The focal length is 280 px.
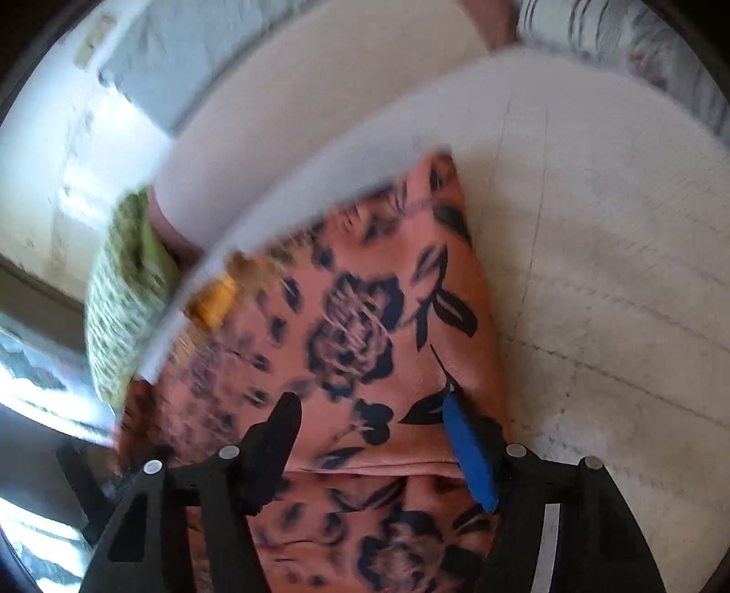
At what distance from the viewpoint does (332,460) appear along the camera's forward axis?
130 millimetres

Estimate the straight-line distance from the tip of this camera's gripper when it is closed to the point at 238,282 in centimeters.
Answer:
21.1

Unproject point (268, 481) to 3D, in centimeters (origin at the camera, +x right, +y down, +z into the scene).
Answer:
(-3.2, 5.2, 7.4)

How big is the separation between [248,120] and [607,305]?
430 millimetres

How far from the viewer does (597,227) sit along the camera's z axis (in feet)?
0.384

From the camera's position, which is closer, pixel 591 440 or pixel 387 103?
pixel 591 440

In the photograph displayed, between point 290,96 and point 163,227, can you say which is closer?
point 290,96

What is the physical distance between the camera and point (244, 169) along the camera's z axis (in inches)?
12.89

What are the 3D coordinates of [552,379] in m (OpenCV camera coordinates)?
(0.084, 0.028, 0.108)

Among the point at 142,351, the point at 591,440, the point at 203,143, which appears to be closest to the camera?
the point at 591,440

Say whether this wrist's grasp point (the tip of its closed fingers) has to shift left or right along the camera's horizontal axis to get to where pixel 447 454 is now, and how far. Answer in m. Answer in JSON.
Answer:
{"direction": "right", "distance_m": 0.030}

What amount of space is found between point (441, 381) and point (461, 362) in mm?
12

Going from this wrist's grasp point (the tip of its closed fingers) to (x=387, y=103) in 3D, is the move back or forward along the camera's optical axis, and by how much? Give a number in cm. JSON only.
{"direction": "forward", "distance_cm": 13.6}

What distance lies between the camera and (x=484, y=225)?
0.159 m

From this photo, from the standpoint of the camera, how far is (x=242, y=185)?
1.126 feet

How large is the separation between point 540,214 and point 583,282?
5.4cm

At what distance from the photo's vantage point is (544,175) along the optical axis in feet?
0.490

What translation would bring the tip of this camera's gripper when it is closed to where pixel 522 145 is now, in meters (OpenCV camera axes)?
(0.120, -0.174, 0.039)

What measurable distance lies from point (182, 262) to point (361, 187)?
414 millimetres

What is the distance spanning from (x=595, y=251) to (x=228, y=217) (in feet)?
1.469

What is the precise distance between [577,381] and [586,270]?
60 mm

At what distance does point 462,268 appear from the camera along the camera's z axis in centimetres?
12.6

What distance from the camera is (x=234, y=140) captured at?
0.997 ft

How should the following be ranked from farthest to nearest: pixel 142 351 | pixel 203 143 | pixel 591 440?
pixel 142 351 → pixel 203 143 → pixel 591 440

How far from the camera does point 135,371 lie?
44.5cm

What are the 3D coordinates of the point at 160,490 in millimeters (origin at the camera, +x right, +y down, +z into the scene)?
(-57, 46, 49)

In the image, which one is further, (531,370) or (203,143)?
(203,143)
